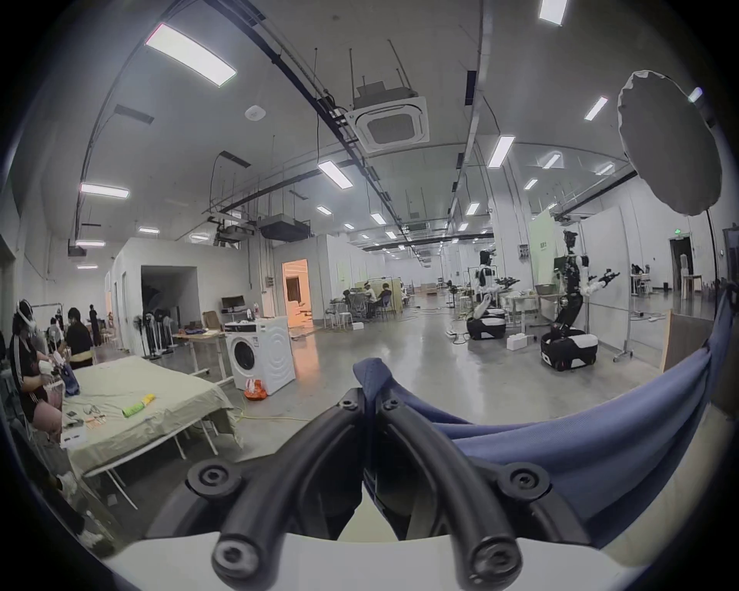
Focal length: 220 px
nearer the camera, pixel (333, 356) or pixel (315, 147) = Pixel (333, 356).
nearer the camera, pixel (356, 386) or pixel (321, 187) = Pixel (356, 386).
nearer the camera, pixel (452, 364) or pixel (521, 299) = Pixel (452, 364).
pixel (183, 375) z-depth = 1.24 metres.
d(pixel (183, 375), pixel (333, 356)) = 2.63 metres.
